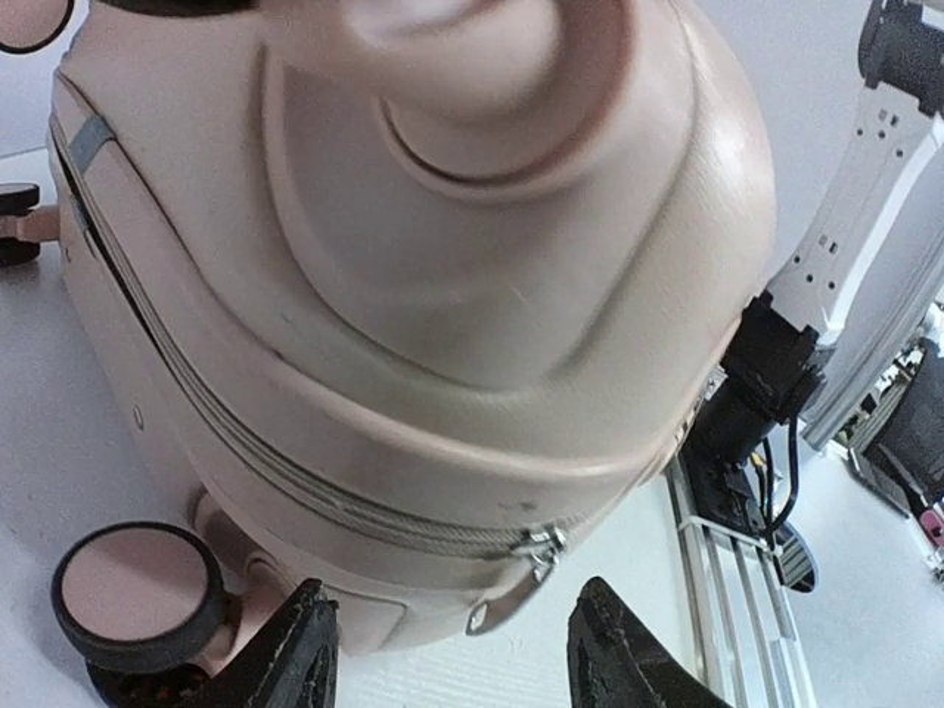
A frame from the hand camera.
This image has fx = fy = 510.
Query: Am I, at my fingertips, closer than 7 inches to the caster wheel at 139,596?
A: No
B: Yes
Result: B
